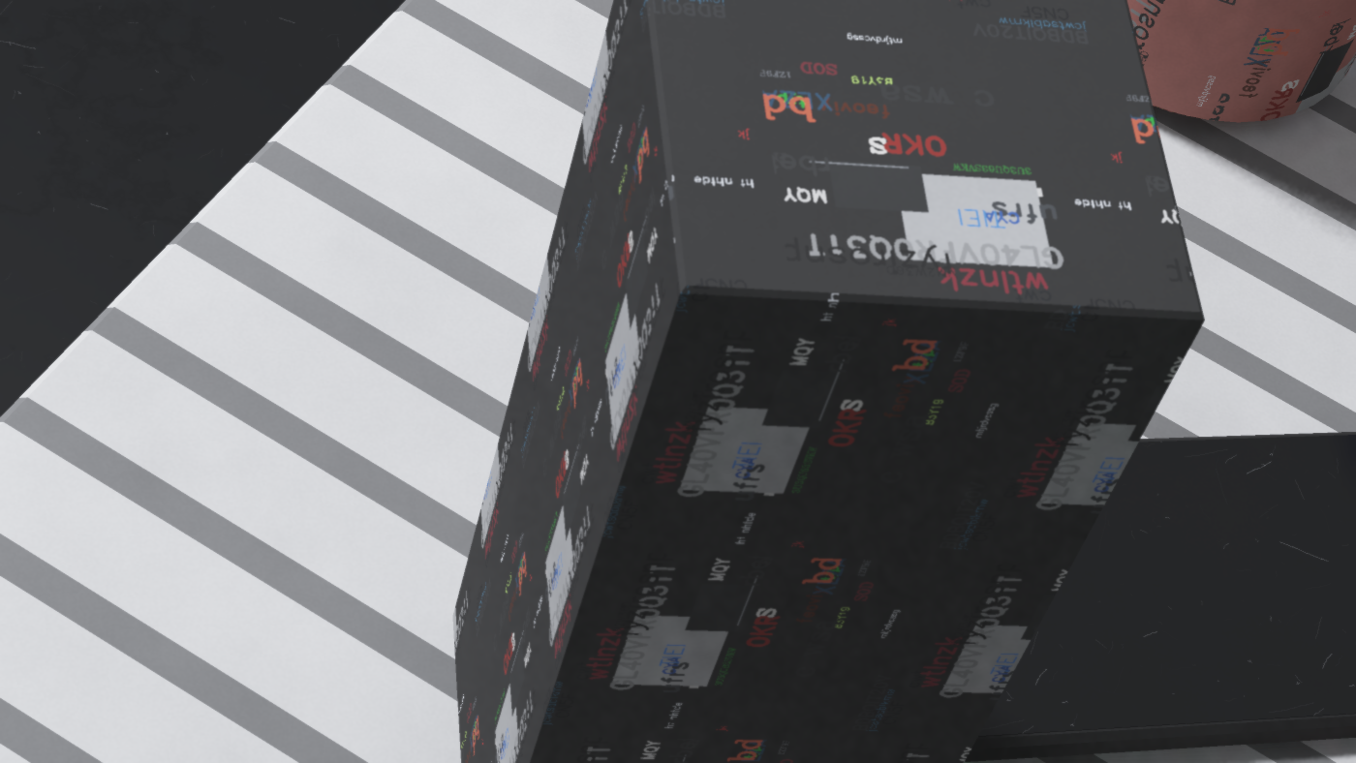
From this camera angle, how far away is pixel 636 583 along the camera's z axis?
0.467m

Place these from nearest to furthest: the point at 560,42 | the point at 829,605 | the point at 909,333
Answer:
the point at 909,333 → the point at 829,605 → the point at 560,42

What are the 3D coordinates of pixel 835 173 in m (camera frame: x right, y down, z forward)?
(0.022, -0.029, 0.427)

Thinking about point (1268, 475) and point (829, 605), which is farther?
point (1268, 475)

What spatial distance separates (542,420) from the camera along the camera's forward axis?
512 millimetres

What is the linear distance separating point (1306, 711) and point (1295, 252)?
133 mm

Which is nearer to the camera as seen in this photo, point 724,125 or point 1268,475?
point 724,125

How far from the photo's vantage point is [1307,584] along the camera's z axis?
25.29 inches

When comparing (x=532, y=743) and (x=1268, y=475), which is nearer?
(x=532, y=743)

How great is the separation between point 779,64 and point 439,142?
250 millimetres

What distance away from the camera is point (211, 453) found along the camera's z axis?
61.7 cm

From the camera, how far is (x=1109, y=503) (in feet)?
2.116

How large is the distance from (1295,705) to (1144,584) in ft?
0.129

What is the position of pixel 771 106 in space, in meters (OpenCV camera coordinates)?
(0.013, -0.039, 0.433)

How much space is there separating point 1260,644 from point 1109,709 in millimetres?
40

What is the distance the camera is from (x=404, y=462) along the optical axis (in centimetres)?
62.5

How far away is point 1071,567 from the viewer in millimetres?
633

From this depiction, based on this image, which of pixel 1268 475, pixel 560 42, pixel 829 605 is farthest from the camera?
pixel 560 42

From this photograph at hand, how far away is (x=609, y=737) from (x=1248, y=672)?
0.176 meters

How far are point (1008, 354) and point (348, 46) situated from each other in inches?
62.15

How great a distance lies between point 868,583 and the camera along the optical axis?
47.4cm

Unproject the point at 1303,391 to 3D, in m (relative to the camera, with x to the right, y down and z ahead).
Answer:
(0.141, 0.002, 0.686)

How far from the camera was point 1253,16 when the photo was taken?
69.5cm
